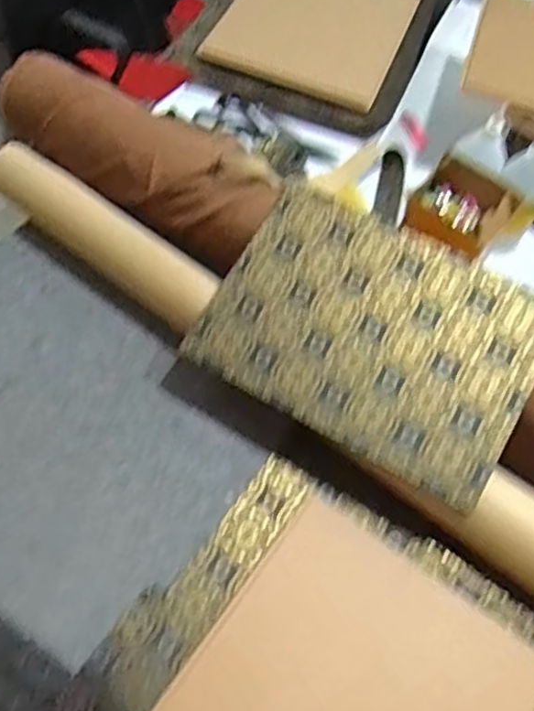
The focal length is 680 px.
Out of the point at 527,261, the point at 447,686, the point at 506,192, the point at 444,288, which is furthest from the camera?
the point at 527,261

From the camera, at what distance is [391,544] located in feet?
2.545

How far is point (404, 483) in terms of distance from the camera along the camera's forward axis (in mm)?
745

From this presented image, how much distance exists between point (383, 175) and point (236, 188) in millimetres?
296

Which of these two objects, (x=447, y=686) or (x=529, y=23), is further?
(x=529, y=23)

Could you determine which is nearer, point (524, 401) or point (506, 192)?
point (524, 401)

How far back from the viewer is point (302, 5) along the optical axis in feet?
3.938

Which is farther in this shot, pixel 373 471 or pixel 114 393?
pixel 114 393

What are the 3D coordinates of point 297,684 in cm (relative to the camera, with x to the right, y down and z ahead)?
(3.1, 34.1, 69.8)

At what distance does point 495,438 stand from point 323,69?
679 mm

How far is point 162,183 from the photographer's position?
88.6cm

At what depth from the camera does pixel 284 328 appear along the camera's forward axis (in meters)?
0.804

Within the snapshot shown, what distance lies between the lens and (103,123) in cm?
91.3

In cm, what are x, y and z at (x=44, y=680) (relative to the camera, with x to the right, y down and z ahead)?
(-22.9, 33.4, 68.3)

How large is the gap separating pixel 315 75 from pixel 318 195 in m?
0.350

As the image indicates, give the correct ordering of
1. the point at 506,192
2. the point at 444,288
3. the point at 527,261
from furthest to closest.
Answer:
1. the point at 527,261
2. the point at 506,192
3. the point at 444,288

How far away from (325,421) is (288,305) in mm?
149

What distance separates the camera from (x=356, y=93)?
1.096 metres

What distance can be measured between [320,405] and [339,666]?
0.910 ft

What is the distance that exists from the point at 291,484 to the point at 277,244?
0.955 feet

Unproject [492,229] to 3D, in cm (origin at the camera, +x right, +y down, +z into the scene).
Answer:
(29.5, -16.6, 90.6)

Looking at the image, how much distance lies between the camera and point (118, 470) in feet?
2.568

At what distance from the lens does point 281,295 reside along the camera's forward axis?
0.816 meters
